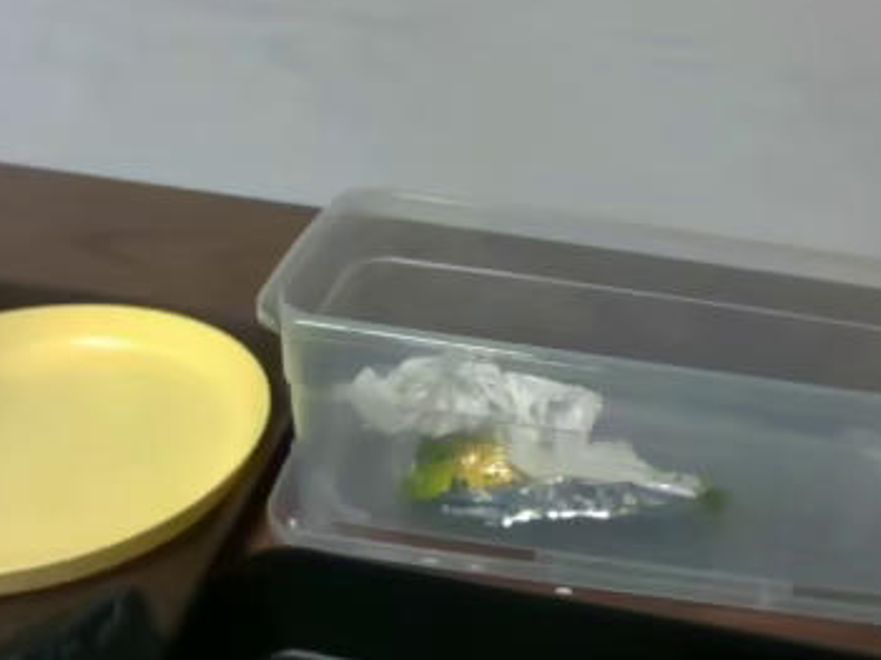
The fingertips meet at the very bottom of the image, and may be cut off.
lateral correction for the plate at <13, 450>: Left
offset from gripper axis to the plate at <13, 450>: Left 22.8 centimetres and down 11.1 centimetres
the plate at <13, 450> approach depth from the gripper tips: 22.2 centimetres
